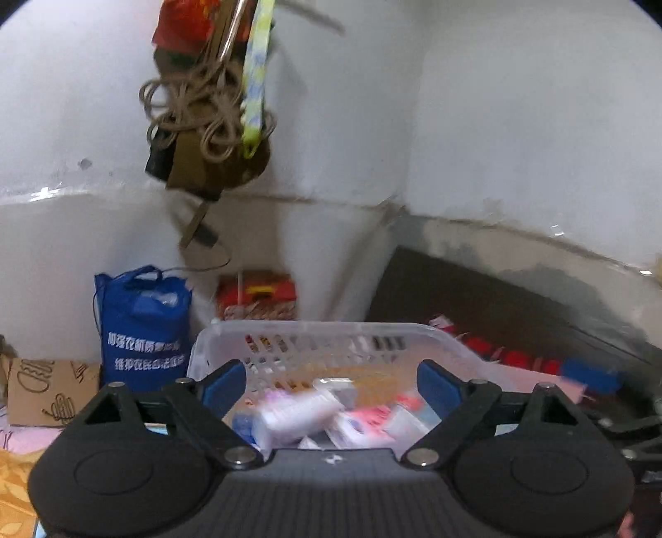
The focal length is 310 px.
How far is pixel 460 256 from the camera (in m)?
1.103

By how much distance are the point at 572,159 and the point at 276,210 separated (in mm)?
1016

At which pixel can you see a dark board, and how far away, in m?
(517, 315), 0.877 m

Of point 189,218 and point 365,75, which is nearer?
point 189,218

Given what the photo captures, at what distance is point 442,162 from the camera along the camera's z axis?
3.683ft

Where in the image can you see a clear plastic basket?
[315,331]

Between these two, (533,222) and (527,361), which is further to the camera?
(533,222)

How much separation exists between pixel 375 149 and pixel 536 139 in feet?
2.035

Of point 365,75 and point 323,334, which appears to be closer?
point 323,334

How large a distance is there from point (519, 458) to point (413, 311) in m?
1.144

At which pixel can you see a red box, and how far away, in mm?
(257, 292), 947 mm

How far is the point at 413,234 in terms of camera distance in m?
1.264

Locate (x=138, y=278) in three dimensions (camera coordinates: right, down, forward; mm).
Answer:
(-499, -41, 696)

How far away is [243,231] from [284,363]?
64.8 centimetres

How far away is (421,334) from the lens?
1.212 feet

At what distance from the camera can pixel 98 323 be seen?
2.176 feet

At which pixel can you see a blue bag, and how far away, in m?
(145,327), 0.638 m

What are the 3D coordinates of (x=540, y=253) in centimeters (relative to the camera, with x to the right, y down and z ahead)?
(70.6, -13.7, 85.8)

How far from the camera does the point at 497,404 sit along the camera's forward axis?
0.282ft

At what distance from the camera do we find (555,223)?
807mm

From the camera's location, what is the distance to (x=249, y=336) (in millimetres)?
318
